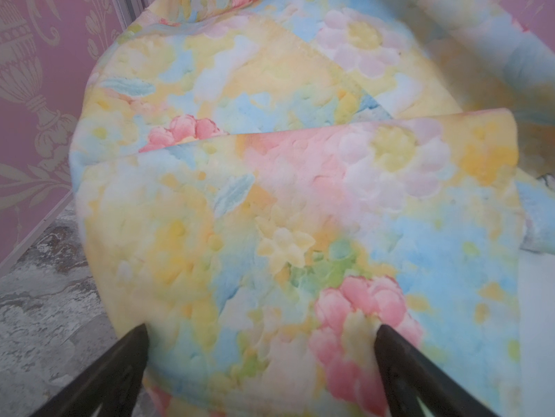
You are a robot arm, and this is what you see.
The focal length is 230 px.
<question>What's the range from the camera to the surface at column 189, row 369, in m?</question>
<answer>0.090 m</answer>
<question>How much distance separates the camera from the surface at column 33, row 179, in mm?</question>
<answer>240 mm</answer>
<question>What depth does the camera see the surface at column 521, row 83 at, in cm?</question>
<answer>12.8 cm</answer>
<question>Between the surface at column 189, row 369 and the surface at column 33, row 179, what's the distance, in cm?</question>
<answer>29.3 cm</answer>
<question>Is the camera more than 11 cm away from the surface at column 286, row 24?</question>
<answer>yes</answer>
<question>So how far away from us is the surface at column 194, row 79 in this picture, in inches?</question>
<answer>5.3 in</answer>
